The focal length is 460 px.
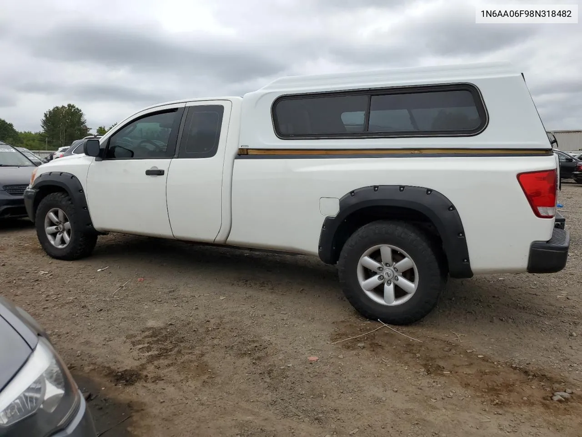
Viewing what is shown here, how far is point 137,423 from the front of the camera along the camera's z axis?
2467 mm

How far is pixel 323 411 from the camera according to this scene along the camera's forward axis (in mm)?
2555

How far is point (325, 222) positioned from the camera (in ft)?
12.4

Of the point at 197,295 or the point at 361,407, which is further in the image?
the point at 197,295

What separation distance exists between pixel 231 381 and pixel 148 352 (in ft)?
2.45

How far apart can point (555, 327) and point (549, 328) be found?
53 mm

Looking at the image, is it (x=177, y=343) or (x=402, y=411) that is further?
(x=177, y=343)

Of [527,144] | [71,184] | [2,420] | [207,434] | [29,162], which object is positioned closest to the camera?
[2,420]

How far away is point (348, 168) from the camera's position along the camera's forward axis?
370cm

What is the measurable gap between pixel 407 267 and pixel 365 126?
119 centimetres

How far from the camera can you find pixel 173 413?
2547mm

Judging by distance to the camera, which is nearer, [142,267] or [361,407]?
[361,407]

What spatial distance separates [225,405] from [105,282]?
267 cm

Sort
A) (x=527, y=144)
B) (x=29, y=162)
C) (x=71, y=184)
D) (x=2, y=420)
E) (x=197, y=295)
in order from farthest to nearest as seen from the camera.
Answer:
(x=29, y=162)
(x=71, y=184)
(x=197, y=295)
(x=527, y=144)
(x=2, y=420)

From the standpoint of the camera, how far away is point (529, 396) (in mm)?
2705

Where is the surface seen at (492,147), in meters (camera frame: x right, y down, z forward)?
(1.44, -0.51, 3.28)

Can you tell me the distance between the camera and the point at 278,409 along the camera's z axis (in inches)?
101

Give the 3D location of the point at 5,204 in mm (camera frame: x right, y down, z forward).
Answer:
(-4723, -237, 7562)

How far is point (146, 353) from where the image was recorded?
10.6ft

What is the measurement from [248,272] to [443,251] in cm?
230

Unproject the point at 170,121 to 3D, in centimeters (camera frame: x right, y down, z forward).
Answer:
(-127, -102, 481)

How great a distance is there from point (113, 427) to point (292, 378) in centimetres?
107

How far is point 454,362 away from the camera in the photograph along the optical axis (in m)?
3.12
